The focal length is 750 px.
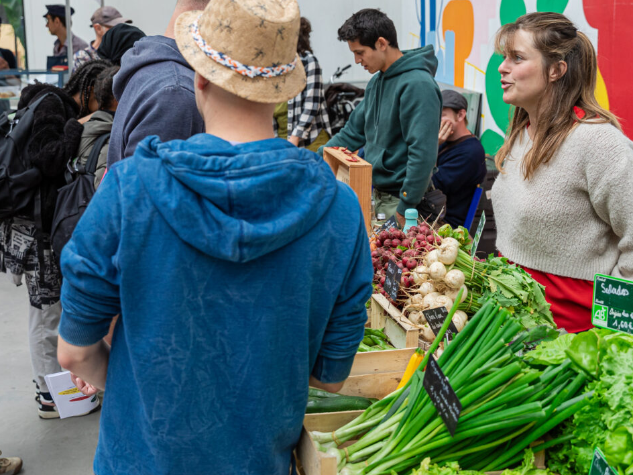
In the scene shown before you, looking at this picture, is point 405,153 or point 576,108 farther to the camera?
point 405,153

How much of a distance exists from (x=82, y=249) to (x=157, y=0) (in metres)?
11.0

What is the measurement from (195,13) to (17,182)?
222 centimetres

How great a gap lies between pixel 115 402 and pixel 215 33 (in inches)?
29.4

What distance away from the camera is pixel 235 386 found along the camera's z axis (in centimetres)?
140

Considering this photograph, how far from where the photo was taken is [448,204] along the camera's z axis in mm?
4822

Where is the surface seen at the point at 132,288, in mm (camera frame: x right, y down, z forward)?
(-332, 93, 1333)

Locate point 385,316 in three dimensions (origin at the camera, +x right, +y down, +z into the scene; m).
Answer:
(0.25, 0.29, 2.77)

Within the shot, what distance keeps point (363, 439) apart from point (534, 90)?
4.27 feet

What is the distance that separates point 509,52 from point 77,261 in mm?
1753

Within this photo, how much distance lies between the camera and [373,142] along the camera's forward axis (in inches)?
180

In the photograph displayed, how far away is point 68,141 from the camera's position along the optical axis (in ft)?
11.4

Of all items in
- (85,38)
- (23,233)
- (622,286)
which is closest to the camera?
(622,286)

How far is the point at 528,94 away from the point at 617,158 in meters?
0.36

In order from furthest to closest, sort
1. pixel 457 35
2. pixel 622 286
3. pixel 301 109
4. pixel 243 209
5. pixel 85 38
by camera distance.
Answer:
pixel 85 38
pixel 457 35
pixel 301 109
pixel 622 286
pixel 243 209

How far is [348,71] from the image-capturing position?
38.6ft

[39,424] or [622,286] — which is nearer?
[622,286]

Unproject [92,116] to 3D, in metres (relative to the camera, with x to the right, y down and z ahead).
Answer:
(-1.08, -0.58, 3.55)

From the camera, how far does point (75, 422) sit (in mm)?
4098

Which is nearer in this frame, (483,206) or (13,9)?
(483,206)

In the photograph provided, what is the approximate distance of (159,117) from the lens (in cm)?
209

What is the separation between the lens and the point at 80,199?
10.9 ft

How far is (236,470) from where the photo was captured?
4.80 feet
